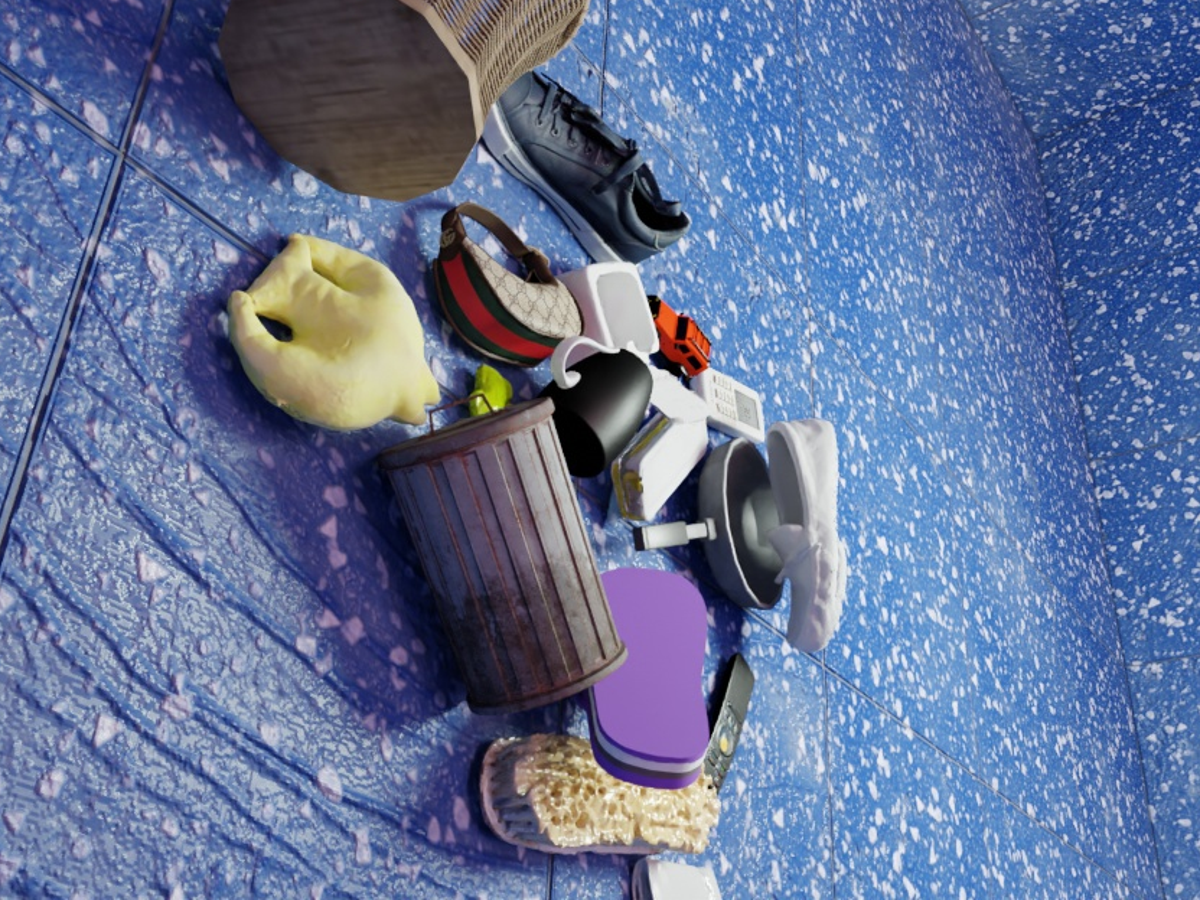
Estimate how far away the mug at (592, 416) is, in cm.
111.9
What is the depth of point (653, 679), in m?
1.00
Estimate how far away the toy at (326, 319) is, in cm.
90.7
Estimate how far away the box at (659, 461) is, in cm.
126.6
